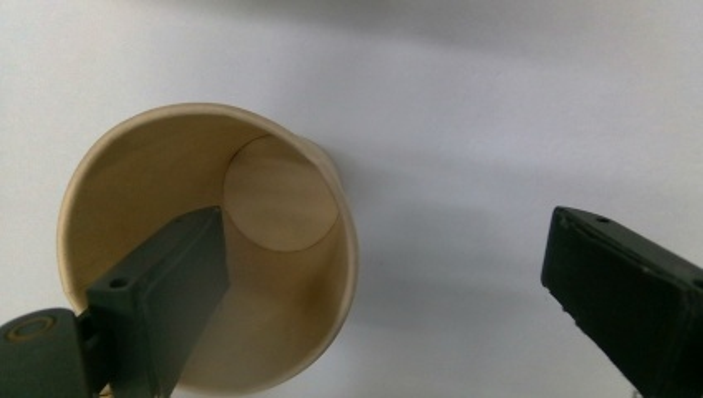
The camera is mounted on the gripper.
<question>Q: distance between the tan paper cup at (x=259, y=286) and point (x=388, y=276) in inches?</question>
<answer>2.7 in</answer>
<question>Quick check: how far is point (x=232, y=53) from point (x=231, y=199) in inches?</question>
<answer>2.6 in</answer>
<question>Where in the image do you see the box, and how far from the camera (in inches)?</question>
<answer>I can't see the box here.</answer>
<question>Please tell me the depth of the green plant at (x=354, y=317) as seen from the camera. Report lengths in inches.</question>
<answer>I can't tell, because I don't see any green plant.</answer>
